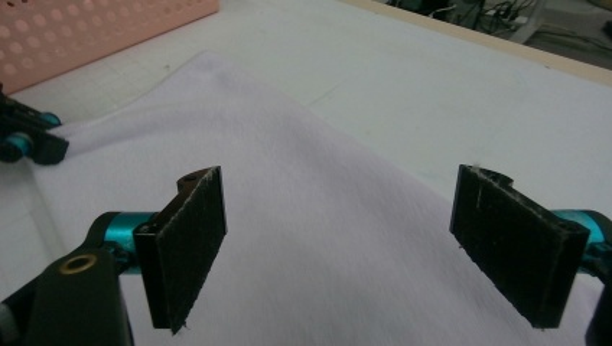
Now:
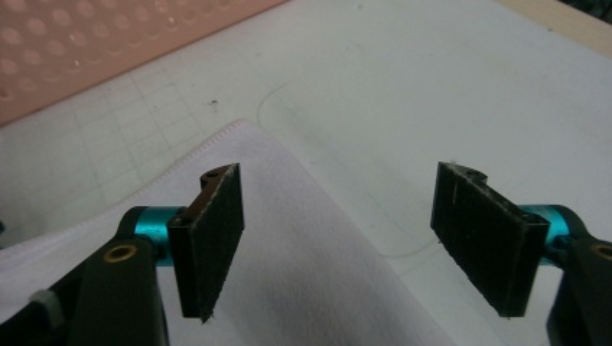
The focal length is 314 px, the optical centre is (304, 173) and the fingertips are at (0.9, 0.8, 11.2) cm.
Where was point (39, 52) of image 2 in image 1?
[39, 38]
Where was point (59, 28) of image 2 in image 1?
[55, 21]
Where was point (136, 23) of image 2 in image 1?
[120, 18]
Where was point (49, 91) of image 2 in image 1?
[44, 69]
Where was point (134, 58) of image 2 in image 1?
[112, 46]
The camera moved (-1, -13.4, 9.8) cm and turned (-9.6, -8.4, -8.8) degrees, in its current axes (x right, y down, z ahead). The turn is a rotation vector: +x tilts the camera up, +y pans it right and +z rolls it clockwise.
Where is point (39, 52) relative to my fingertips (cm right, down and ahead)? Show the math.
Match in image 1: (39, 38)
Lens distortion: small
Corrected for the turn = (39, 38) rotated by (9.6, 8.4, 8.8) degrees = (115, -48)
Shift in y = -48 - 52 = -100 px
Pixels from centre = -48 - 173 = -221 px
Depth = (focal length * move down - pixels from centre * move ahead) / shift = (314 * (-13.4) - (-221) * 9.8) / (-100) = (-4207.6 - (-2165.8)) / (-100) = -2041.8 / (-100) = 20.4 cm
Right of the camera: about -17.4 cm
Down from the camera: about -8.0 cm
Offset = (right, down, depth) - fingertips = (-17.4, -8.0, 20.4) - (0.9, 0.8, 11.2) = (-18.3, -8.8, 9.2) cm
Between the fingers? no
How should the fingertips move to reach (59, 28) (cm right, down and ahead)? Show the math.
Match in image 1: (55, 21)
Lens distortion: small
Corrected for the turn = (55, 21) rotated by (9.6, 8.4, 8.8) degrees = (130, -66)
Shift in y = -66 - 28 = -94 px
Pixels from centre = -66 - 173 = -239 px
Depth = (focal length * move down - pixels from centre * move ahead) / shift = (314 * (-13.4) - (-239) * 9.8) / (-94) = (-4207.6 - (-2342.2)) / (-94) = -1865.4 / (-94) = 19.8 cm
Right of the camera: about -15.6 cm
Down from the camera: about -9.3 cm
Offset = (right, down, depth) - fingertips = (-15.6, -9.3, 19.8) - (0.9, 0.8, 11.2) = (-16.5, -10.1, 8.6) cm
Between the fingers? no
